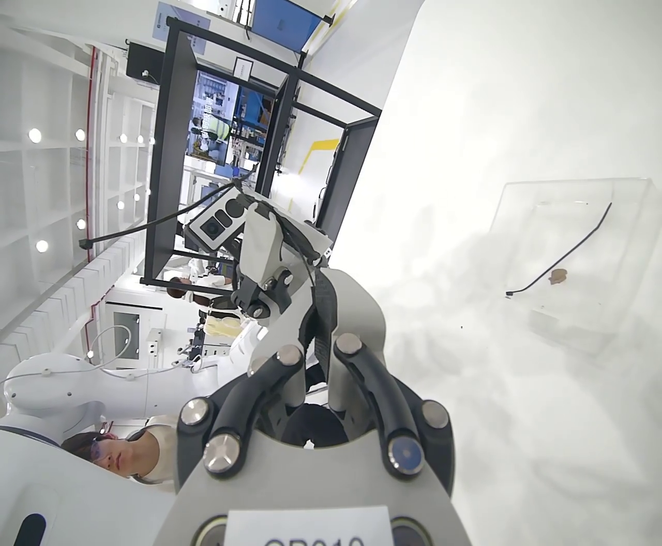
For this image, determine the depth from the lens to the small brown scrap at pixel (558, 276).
~19.0 cm

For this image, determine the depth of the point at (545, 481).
~16.7 cm

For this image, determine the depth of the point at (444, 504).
~4.7 cm

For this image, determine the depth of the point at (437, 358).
~28.1 cm

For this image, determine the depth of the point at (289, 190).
~313.8 cm

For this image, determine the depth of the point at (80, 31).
~226.2 cm

